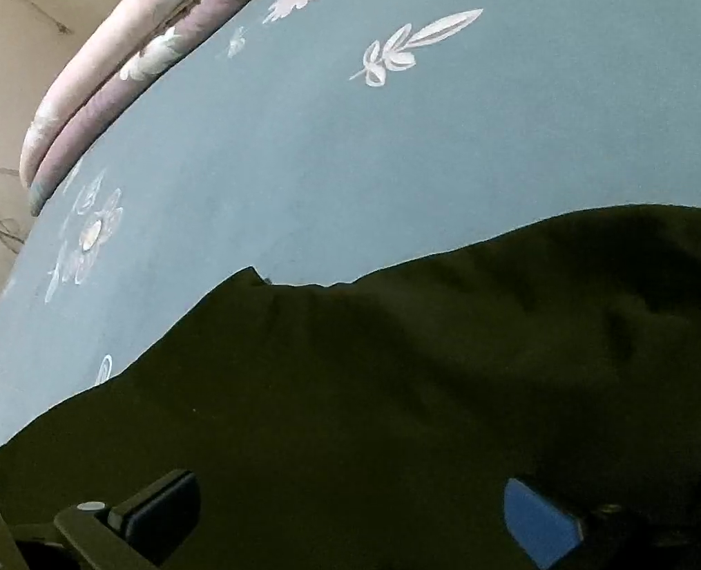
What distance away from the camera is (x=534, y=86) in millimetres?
278

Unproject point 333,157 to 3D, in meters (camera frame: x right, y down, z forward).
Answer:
(-0.013, -0.095, 0.373)

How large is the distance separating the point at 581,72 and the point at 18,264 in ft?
4.421

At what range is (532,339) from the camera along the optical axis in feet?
0.585

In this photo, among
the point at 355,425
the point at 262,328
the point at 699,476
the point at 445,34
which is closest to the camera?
the point at 699,476

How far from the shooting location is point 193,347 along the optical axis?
342mm

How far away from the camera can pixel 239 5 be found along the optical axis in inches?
35.19

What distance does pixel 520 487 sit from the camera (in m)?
0.118

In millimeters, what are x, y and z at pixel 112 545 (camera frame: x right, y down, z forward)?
(-42, 44, 75)

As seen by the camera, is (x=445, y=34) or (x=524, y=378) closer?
(x=524, y=378)

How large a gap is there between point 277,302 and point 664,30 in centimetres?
28.9

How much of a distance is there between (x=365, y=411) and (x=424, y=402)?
0.032 m

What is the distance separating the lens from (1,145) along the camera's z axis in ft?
6.004

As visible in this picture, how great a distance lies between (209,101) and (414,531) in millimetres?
625

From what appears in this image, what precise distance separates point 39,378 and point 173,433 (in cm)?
41.3

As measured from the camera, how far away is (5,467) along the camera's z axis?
0.505m

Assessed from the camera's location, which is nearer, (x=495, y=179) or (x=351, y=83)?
(x=495, y=179)

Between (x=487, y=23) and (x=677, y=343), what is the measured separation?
30.2 centimetres

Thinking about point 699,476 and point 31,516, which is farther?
point 31,516

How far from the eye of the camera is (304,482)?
0.743ft

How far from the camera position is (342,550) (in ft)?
0.642

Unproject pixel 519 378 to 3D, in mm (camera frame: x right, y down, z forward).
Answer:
(60, 32, 175)

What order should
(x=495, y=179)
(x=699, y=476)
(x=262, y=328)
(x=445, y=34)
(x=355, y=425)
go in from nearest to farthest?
(x=699, y=476) < (x=355, y=425) < (x=495, y=179) < (x=262, y=328) < (x=445, y=34)
